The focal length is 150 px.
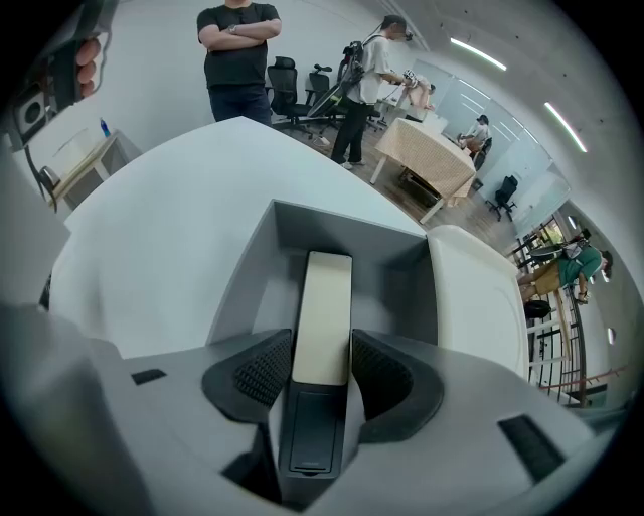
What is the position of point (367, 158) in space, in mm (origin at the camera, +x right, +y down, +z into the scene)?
(691, -1486, 1958)

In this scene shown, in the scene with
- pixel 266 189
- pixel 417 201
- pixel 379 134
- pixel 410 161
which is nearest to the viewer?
pixel 266 189

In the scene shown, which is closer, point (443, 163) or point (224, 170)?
point (224, 170)

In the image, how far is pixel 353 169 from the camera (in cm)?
172.2

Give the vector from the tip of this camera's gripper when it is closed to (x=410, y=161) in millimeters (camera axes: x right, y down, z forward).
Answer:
(819, -943, 1027)

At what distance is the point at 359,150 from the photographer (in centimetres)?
160.2

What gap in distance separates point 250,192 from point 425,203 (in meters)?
2.146

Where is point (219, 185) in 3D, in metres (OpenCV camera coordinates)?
(-0.145, -0.105, 0.182)

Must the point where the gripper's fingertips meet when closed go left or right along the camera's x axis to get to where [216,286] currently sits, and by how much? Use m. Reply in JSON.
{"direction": "left", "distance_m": 0.090}

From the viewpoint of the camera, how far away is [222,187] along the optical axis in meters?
0.181

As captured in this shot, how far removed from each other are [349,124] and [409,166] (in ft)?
2.434

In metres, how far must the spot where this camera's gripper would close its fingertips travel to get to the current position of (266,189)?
0.182

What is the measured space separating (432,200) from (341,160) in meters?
1.206

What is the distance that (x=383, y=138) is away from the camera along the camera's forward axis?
1.152m

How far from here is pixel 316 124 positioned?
7.588 ft

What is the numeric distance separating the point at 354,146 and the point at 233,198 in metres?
1.932

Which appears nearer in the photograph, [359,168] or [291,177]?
[291,177]

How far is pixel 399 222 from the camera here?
7.95 inches

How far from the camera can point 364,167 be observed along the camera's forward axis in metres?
1.802

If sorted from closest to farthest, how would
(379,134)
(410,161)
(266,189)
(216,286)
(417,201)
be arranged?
(216,286) → (266,189) → (410,161) → (417,201) → (379,134)

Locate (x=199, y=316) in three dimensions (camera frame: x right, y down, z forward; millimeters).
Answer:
(-109, 52, 110)

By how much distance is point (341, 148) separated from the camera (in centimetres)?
148.3

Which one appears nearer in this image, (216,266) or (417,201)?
(216,266)

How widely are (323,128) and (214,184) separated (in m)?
3.085

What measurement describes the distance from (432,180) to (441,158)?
8.38 inches

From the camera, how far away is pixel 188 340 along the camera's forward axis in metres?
0.100
